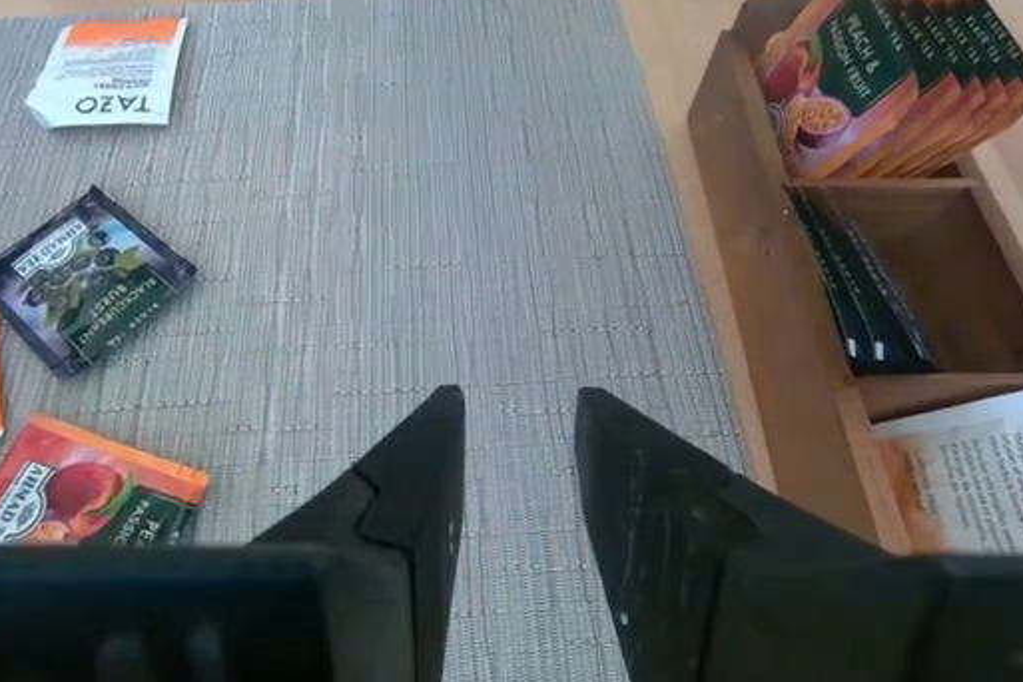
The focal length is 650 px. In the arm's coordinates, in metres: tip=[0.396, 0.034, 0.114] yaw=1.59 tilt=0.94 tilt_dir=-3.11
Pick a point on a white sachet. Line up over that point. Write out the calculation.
White sachet: at (1000, 465)
Where the gripper would land: (501, 587)
Offset right in the image ≈ 0.152 m
Offset up in the image ≈ 0.027 m
Image right, in the arm's axes = (cos(yaw), sin(yaw)) = (cos(1.59), sin(1.59)) = (-0.019, 1.000)
Image up, in the arm's axes = (-sin(yaw), cos(yaw)) = (-1.000, -0.019)
Move = offset right × image right + offset up × image up = 0.152 × (-0.019, 1.000) + 0.027 × (-1.000, -0.019) = (-0.030, 0.151) m
Goal = tip + move = (0.396, 0.034) + (-0.030, 0.151) = (0.366, 0.185) m
Distance to move = √((-0.030)² + 0.151²) = 0.154 m
Lined up before the move (within 0.02 m)? 0.154 ≥ 0.02, so no
